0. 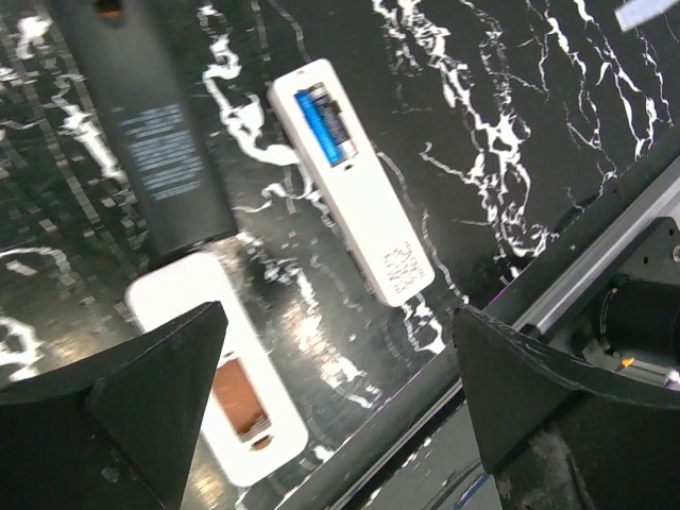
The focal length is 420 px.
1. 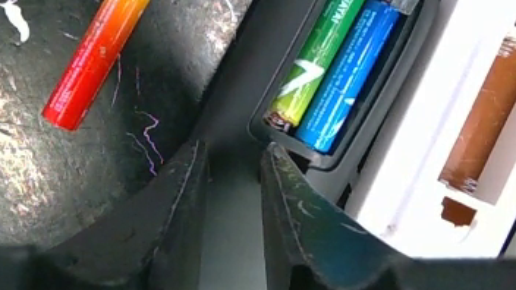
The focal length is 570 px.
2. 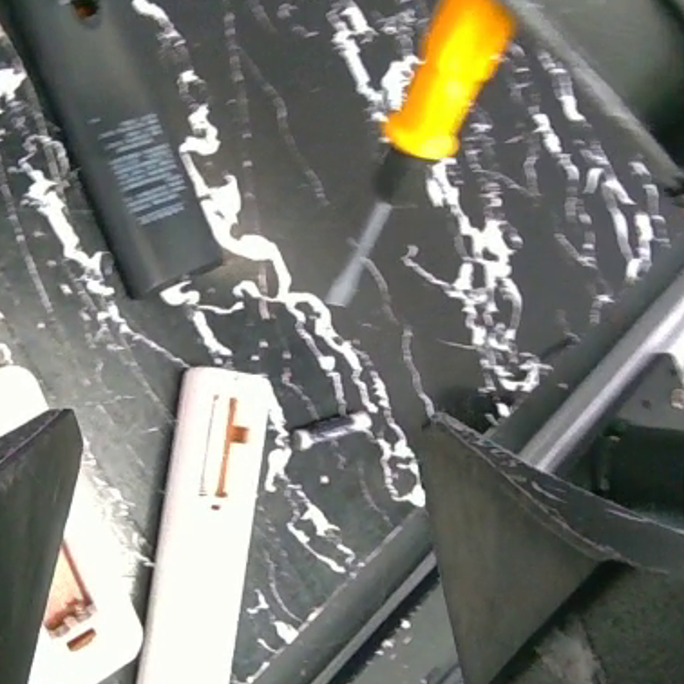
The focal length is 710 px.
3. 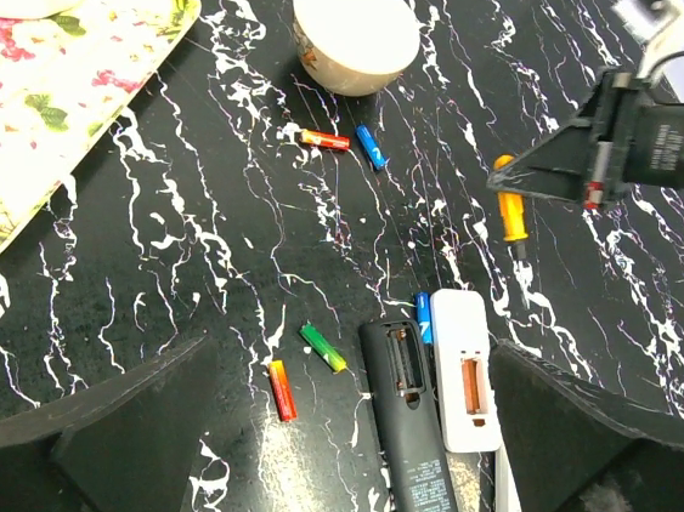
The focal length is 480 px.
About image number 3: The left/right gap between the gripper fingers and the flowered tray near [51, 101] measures 0.227 m left.
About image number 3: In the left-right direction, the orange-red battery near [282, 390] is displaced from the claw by 0.051 m left.
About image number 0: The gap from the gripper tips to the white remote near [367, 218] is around 0.106 m.
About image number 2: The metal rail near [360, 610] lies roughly 0.272 m from the fingertips.
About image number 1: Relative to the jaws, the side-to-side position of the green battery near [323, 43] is 0.024 m right.
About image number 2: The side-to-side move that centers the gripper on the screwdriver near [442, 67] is 0.046 m right.
